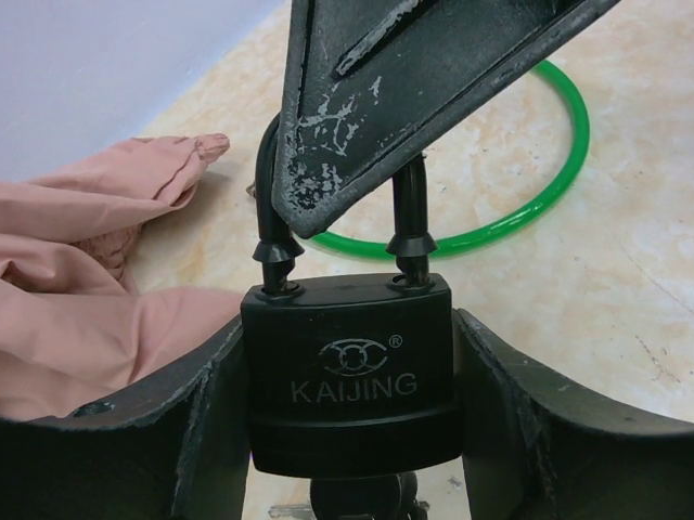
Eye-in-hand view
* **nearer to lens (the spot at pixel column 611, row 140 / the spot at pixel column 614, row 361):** The spot at pixel column 614, row 361.
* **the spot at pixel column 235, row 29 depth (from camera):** 712 millimeters.
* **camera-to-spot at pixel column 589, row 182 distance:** 343 millimeters.
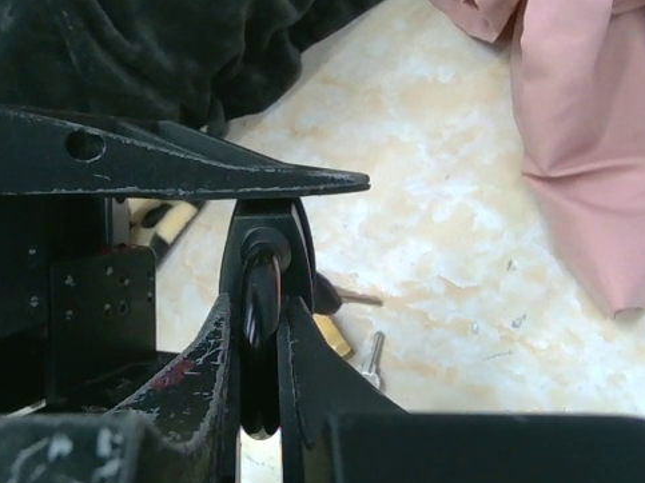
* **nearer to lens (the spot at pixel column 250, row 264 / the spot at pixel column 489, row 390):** The spot at pixel column 250, row 264.
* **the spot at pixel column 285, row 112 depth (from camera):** 505 millimeters.
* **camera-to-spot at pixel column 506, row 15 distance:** 378 millimeters.
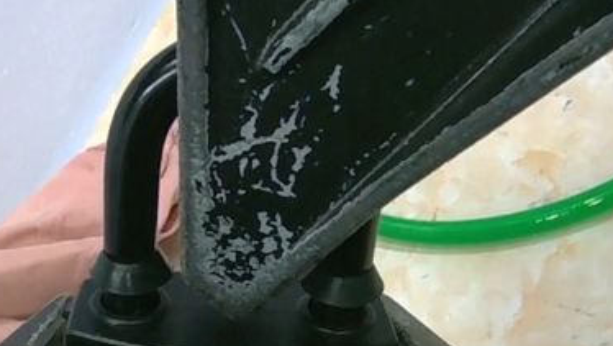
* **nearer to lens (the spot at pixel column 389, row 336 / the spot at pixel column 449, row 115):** The spot at pixel column 449, row 115.
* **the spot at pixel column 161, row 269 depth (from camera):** 112 millimeters.
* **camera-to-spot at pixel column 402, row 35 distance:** 88 millimeters.
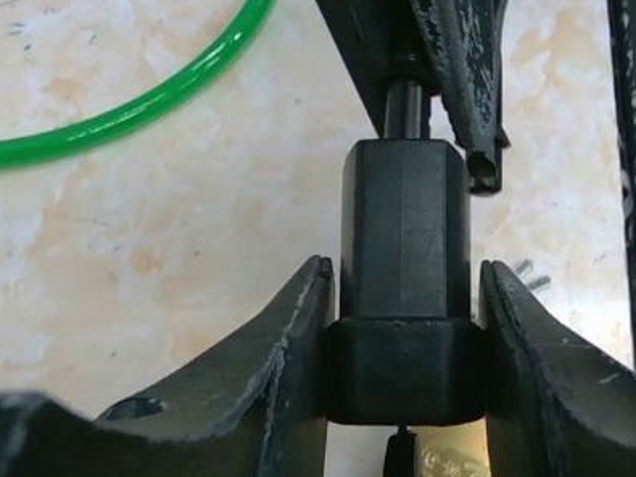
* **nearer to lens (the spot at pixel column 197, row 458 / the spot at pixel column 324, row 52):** The spot at pixel column 197, row 458.
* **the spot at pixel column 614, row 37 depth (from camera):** 345 millimeters.
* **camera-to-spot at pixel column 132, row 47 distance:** 373 millimeters.
